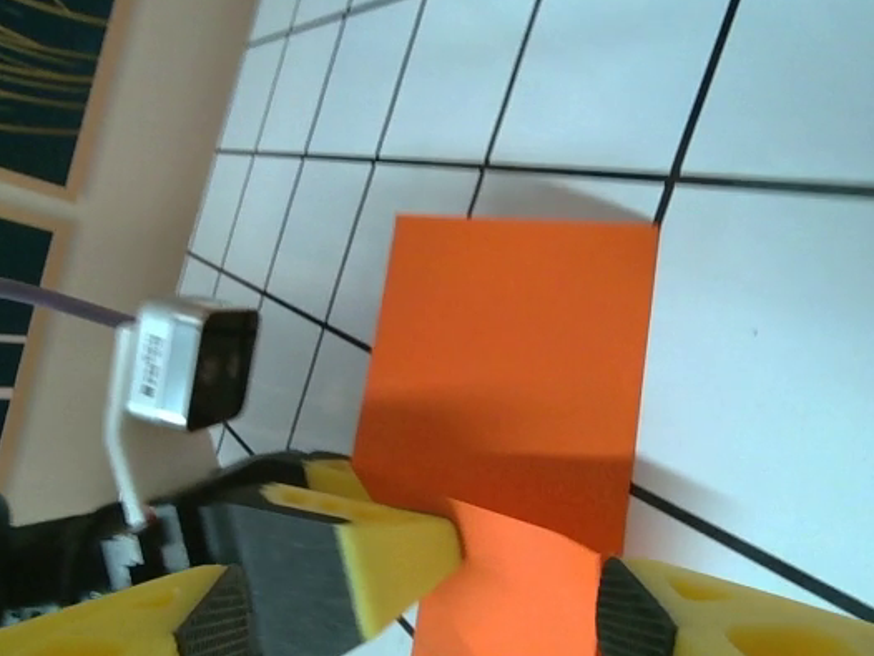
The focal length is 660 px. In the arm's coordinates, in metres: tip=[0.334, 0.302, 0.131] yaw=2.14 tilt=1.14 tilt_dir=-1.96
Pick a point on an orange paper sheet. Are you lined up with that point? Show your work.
Orange paper sheet: pixel (499, 425)
Going straight down, the gripper lands at: (806, 595)
Gap right in the picture ≈ -0.073 m
Gap up in the picture ≈ 0.055 m
Picture right, in the arm's axes = (cos(yaw), sin(yaw)) = (cos(2.14), sin(2.14)) = (-0.539, 0.842)
Picture up, in the arm's axes = (-sin(yaw), cos(yaw)) = (-0.842, -0.539)
Move = gap right × picture right + gap up × picture up = -0.073 × (-0.539, 0.842) + 0.055 × (-0.842, -0.539) = (-0.007, -0.091) m
Target = tip + move = (0.334, 0.302) + (-0.007, -0.091) = (0.327, 0.211) m
Length of the move = √((-0.007)² + (-0.091)²) = 0.091 m
Lined up (within 0.02 m)? 0.091 ≥ 0.02, so no
